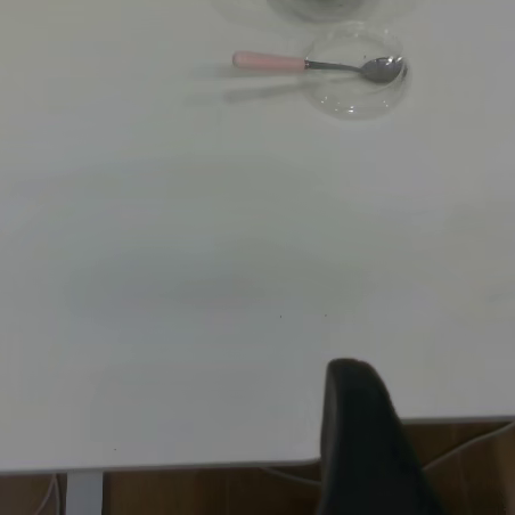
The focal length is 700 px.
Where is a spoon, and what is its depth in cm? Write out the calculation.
Position in the image: (382, 71)
Edges: (233, 65), (404, 70)
Size in pixels = sqrt((404 - 233)^2 + (70 - 65)^2) = 171 px
True size: about 14.2 cm
Distance = focal length * true size / size in pixels = 700 * 14.2 / 171 = 58.1 cm
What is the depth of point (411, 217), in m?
0.520
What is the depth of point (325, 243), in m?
0.512
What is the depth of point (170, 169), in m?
0.542
